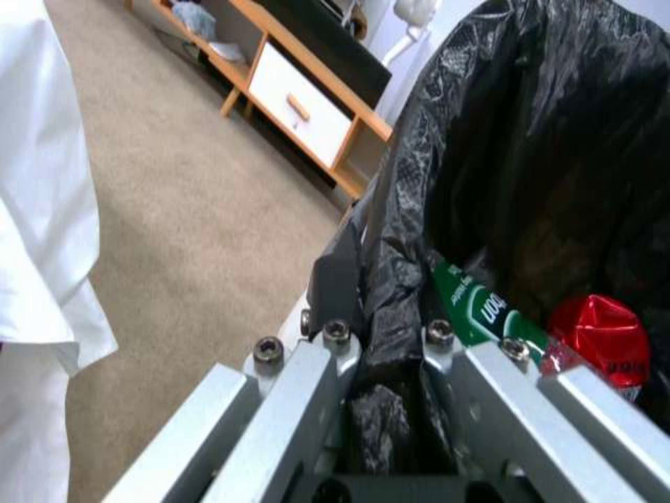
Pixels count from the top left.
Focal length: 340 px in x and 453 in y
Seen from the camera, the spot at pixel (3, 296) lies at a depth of 19.5 cm.
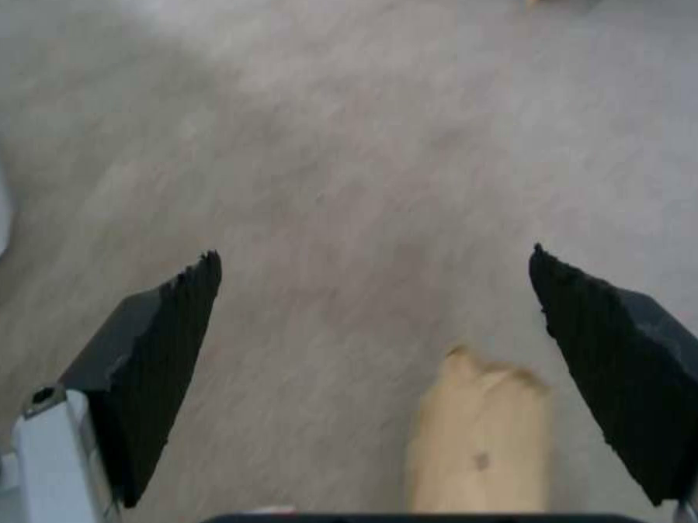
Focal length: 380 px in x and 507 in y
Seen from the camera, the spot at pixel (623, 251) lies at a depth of 51.3 cm.
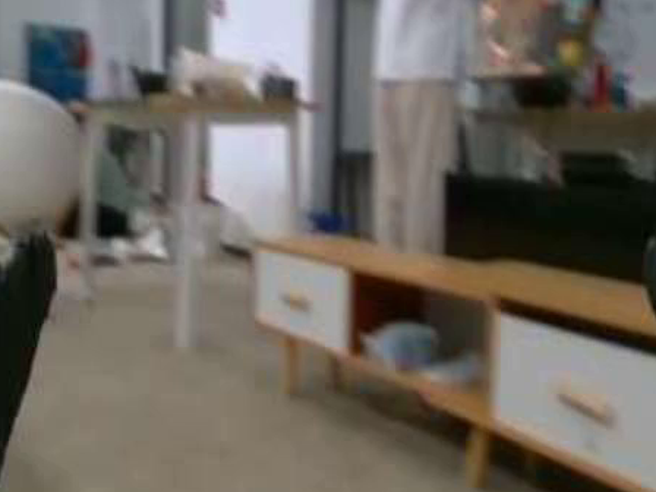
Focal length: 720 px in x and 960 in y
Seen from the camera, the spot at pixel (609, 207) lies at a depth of 173.6 cm.
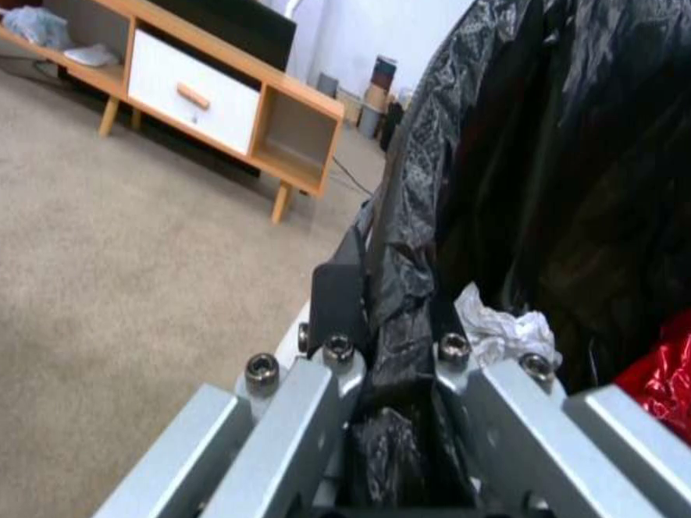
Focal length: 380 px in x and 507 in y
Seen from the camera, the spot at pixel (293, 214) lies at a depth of 163.0 cm.
